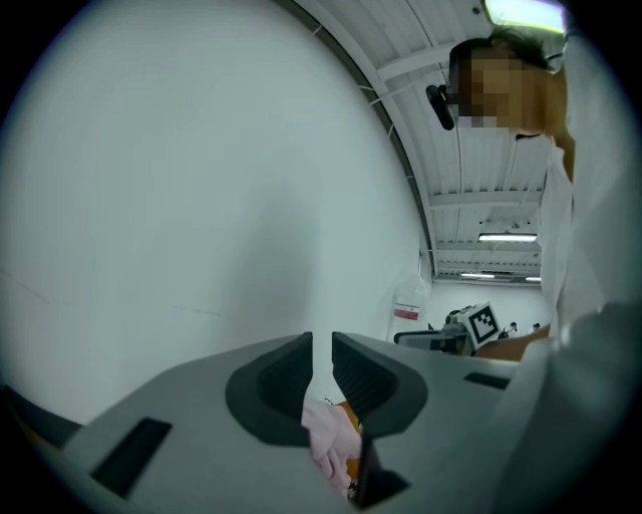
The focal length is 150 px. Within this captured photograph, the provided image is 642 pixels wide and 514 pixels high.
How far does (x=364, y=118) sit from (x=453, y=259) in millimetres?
4790

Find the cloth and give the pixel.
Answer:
[326, 447]

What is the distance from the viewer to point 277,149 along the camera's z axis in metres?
0.391

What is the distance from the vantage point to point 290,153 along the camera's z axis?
42.6 centimetres

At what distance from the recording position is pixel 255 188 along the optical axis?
35.3 centimetres

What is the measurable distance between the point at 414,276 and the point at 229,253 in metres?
1.309

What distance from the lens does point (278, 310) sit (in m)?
0.404

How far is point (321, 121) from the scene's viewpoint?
20.82 inches

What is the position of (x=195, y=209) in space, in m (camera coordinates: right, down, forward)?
(-0.265, -0.101, 0.254)

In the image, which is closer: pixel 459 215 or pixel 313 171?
pixel 313 171

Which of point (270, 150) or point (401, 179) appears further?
point (401, 179)

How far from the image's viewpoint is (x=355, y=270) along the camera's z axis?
703 mm

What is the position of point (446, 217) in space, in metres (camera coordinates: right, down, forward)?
(2.304, -0.738, 2.278)

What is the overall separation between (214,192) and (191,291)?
0.220 m

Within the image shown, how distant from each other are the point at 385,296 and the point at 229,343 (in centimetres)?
99.3

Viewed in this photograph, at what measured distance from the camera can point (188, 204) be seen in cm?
24.2

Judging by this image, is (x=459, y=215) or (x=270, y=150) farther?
(x=459, y=215)

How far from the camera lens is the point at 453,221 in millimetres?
2309
